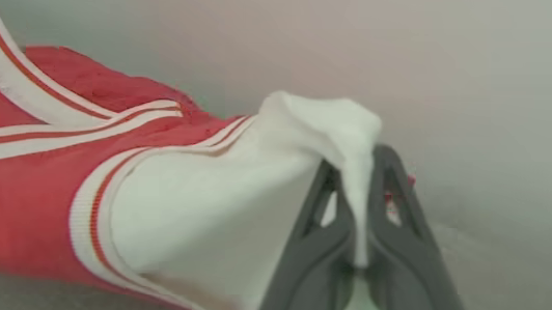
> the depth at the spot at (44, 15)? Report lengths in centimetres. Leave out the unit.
62.4
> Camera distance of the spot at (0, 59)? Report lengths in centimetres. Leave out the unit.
30.7
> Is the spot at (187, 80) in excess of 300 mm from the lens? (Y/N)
Y
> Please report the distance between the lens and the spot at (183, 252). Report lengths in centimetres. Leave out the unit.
15.3
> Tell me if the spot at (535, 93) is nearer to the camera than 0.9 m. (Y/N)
Y
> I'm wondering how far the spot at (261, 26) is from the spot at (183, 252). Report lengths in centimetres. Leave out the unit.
36.2
